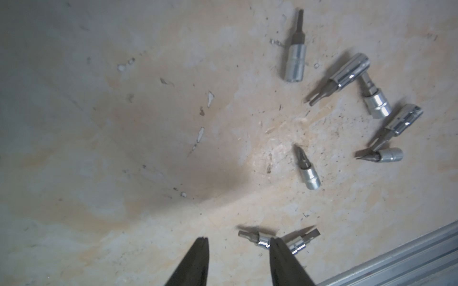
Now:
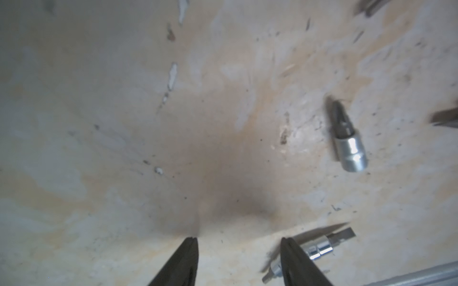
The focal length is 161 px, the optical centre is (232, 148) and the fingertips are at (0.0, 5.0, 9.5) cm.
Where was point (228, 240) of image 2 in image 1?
[230, 246]
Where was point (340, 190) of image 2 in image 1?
[307, 202]
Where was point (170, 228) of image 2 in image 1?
[186, 239]
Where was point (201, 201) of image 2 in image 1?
[212, 216]
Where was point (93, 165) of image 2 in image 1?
[135, 193]
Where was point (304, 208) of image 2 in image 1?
[284, 217]
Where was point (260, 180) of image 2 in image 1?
[254, 198]
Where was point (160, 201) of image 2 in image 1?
[181, 217]
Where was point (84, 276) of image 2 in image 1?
out of view
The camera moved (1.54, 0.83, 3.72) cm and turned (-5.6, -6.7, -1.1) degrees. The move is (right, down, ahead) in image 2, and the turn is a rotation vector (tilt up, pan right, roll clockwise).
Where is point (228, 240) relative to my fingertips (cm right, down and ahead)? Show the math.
Same point in image 1: (230, 246)
Lens distortion: small
With the camera's turn undone = (230, 246) rotated by (5.6, 6.7, 1.1) degrees = (247, 226)
Shift in x = 247 - 228 = 19 px
Pixels from centre = 247 - 232 = 15 px
Depth = (focal length × move right - pixels from centre × move ahead) / shift = (161 × 1.54 - 15 × 3.72) / 19 = (247.94 - 55.8) / 19 = 192.14 / 19 = 10.1 cm
Right of the camera ≈ -0.3 cm
Down from the camera ≈ 5.4 cm
Offset = (right, down, depth) - fingertips = (-0.3, 5.4, 10.1) - (0.0, 5.0, 9.5) = (-0.3, 0.4, 0.6) cm
Would the fingertips close on that exact spot? yes
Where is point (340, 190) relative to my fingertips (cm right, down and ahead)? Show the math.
Same point in image 1: (307, 202)
Lens distortion: small
With the camera's turn undone = (307, 202) rotated by (5.6, 6.7, 1.1) degrees = (328, 189)
Shift in x = 328 - 340 = -12 px
Pixels from centre = 328 - 232 = 96 px
Depth = (focal length × move right - pixels from centre × move ahead) / shift = (161 × 1.54 - 96 × 3.72) / (-12) = (247.94 - 357.12) / (-12) = -109.18 / (-12) = 9.1 cm
Right of the camera ≈ 6.1 cm
Down from the camera ≈ 2.2 cm
Offset = (right, down, depth) - fingertips = (6.1, 2.2, 9.1) - (0.0, 5.0, 9.5) = (6.1, -2.8, -0.4) cm
Would the fingertips close on that exact spot? no
